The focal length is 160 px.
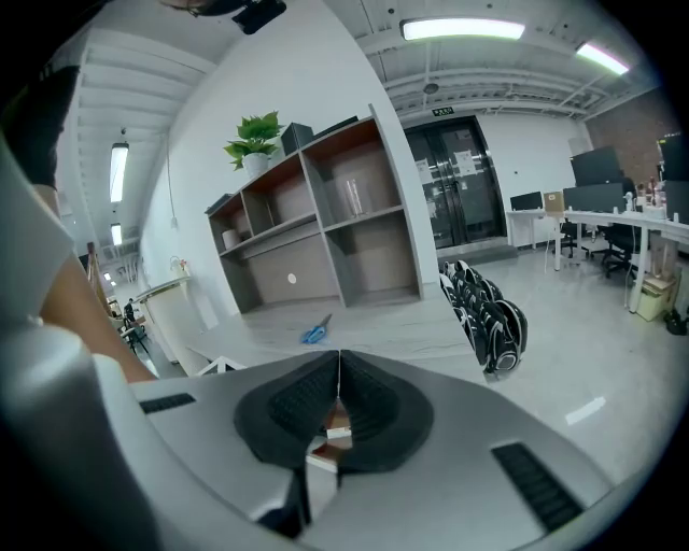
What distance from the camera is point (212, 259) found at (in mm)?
989

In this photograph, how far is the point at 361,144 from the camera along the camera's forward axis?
0.479m

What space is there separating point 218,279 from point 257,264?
52.4 centimetres

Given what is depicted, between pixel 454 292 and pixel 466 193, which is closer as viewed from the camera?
pixel 454 292

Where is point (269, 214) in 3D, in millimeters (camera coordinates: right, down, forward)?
(-340, -264, 687)

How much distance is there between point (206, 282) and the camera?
1124mm

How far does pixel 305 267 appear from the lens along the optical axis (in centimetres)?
71.6

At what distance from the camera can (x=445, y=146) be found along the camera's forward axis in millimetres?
2307

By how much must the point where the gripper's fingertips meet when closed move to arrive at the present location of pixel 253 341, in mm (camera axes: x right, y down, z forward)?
(-284, 173, 355)

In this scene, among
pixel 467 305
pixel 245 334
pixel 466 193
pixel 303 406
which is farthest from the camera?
pixel 466 193

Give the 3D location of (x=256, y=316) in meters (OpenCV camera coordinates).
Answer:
(-0.401, 0.208, 0.685)

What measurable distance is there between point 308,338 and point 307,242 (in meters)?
0.408

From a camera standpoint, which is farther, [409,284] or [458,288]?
[458,288]

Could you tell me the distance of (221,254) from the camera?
0.700 meters

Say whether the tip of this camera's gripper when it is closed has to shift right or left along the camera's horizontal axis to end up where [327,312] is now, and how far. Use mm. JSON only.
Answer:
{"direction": "left", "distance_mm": 47}

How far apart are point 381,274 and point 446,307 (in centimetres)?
27.2

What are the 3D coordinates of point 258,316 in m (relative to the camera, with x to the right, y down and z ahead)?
(-0.385, 0.205, 0.676)

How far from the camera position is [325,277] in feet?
2.279

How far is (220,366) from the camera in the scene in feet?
0.451

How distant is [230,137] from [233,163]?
0.405 meters

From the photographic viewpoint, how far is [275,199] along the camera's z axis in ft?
2.195

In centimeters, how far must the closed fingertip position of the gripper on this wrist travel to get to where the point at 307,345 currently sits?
31.6

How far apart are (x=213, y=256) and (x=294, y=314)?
0.863 metres

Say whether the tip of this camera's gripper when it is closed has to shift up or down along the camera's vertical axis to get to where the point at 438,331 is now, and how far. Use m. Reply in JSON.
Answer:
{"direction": "down", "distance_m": 0.073}

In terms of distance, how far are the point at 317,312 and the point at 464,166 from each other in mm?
3608

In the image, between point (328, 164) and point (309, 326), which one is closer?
point (309, 326)

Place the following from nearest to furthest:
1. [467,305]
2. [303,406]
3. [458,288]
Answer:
[303,406], [467,305], [458,288]
